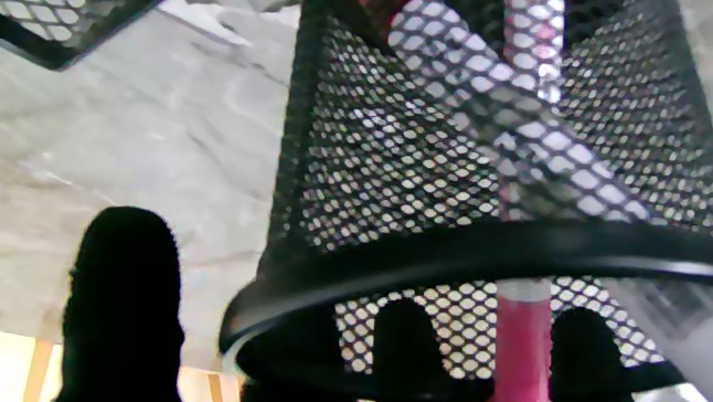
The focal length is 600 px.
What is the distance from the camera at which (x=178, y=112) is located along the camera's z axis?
213mm

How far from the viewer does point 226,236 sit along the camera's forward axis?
0.305 m

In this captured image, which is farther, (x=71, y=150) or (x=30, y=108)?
(x=71, y=150)

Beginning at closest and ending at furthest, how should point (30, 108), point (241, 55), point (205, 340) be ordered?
1. point (241, 55)
2. point (30, 108)
3. point (205, 340)

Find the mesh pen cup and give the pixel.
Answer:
(496, 128)

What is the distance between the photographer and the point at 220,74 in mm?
193

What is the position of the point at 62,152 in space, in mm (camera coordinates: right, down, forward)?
(-105, -18, 243)

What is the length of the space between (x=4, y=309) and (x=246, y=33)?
326mm

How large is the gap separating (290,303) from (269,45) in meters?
0.116

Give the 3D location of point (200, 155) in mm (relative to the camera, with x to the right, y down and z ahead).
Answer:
(-56, -17, 238)

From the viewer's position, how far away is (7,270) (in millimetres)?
356

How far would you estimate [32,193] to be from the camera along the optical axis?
27.4cm

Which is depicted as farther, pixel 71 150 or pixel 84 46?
pixel 71 150

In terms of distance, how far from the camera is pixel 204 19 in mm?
172

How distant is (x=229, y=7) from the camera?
16.7cm

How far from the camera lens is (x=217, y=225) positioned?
0.959 feet

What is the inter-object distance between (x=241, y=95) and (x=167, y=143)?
4.3 cm

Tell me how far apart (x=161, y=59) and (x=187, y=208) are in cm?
10.2
